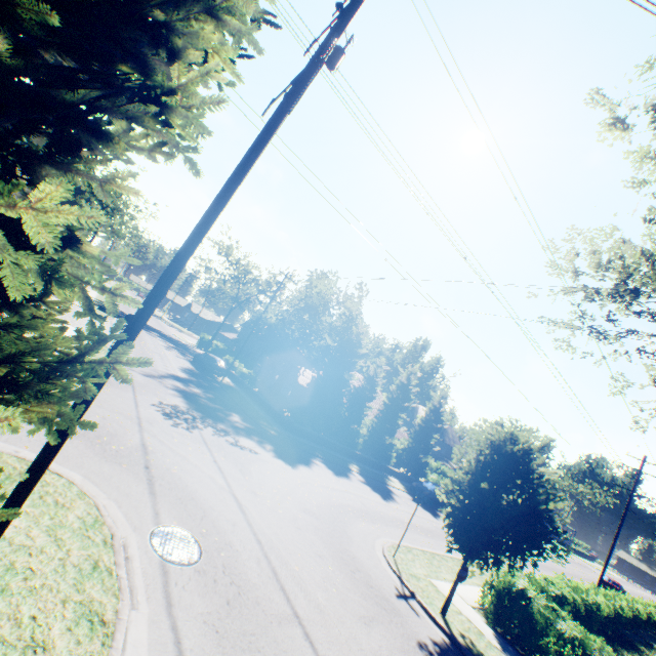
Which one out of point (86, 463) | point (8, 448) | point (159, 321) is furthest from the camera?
point (159, 321)

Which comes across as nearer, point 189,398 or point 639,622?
point 189,398

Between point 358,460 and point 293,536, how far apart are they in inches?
814

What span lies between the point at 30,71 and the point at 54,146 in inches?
39.3

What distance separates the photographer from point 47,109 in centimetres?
249

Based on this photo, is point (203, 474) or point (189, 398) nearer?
point (203, 474)

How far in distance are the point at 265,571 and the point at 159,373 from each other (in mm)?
15823

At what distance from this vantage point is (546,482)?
9.89 m

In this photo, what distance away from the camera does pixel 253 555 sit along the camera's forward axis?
779 cm

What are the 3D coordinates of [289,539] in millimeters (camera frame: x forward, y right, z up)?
(9398, -1101, -6065)

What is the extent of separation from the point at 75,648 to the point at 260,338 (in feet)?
94.5

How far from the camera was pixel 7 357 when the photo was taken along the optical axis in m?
2.22

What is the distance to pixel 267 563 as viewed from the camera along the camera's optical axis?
306 inches

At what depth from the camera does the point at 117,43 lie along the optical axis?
2762mm

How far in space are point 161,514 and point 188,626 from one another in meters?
2.77

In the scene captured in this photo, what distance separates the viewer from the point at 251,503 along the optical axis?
33.6ft

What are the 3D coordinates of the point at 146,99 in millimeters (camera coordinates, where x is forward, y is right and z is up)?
(2555, -1417, 1776)

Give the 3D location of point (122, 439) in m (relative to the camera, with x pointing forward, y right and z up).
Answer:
(9.67, -6.06, -3.28)

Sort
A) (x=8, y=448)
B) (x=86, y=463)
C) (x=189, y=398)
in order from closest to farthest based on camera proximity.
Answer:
(x=8, y=448), (x=86, y=463), (x=189, y=398)

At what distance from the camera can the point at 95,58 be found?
2.82 meters

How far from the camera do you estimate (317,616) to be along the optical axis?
274 inches

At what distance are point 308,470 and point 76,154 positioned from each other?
17304 millimetres

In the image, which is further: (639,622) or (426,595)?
(639,622)
